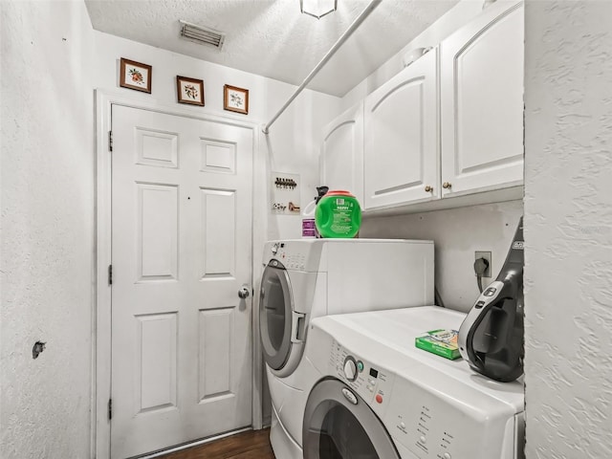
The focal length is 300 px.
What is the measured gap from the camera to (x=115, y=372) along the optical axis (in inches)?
66.8

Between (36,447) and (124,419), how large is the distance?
1.05 meters

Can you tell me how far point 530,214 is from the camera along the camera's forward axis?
1.28 ft

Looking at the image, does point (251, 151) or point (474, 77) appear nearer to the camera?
point (474, 77)

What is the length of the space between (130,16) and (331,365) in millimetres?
1968

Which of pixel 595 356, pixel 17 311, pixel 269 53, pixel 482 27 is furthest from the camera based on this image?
pixel 269 53

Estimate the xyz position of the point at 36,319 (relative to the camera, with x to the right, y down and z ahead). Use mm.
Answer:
(-775, 260, 861)

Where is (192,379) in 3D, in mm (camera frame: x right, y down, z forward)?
(-709, 936, 1870)

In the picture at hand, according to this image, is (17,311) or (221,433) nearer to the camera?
(17,311)

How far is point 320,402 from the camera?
3.24 ft

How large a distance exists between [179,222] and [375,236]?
1.29m

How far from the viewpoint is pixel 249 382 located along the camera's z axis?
2.02m

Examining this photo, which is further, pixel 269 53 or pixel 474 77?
pixel 269 53

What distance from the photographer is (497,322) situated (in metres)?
0.64

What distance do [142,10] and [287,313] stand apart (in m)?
1.71

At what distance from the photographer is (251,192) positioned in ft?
6.82

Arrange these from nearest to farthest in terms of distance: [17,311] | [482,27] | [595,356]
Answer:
1. [595,356]
2. [17,311]
3. [482,27]

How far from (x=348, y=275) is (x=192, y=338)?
1177 millimetres

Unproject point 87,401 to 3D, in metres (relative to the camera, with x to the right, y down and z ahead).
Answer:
(-1.12, 0.88, 1.53)

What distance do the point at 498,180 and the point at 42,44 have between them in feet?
4.98

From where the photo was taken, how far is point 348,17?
158 cm

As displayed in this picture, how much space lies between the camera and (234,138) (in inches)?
80.7

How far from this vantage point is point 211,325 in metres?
1.94
